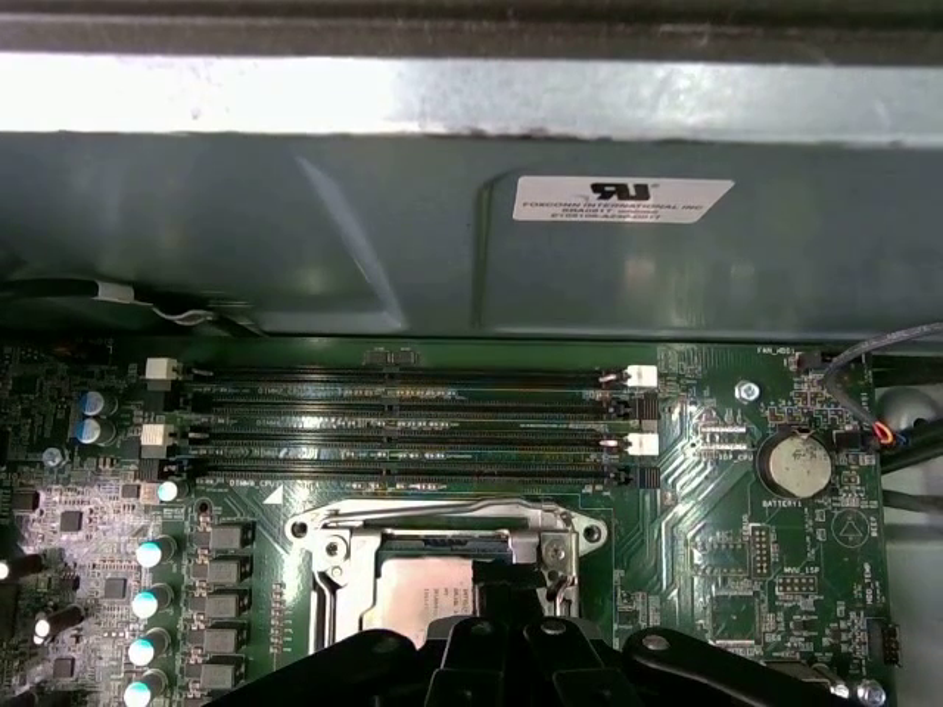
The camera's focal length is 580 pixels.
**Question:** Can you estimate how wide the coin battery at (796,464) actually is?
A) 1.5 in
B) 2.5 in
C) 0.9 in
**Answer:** C

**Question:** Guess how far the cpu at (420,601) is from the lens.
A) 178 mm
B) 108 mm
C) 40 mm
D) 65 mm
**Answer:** A

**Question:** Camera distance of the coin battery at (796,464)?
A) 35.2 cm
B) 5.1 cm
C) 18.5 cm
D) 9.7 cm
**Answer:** C

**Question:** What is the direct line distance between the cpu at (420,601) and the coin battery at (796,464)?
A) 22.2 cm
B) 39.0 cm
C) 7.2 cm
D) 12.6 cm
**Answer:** D

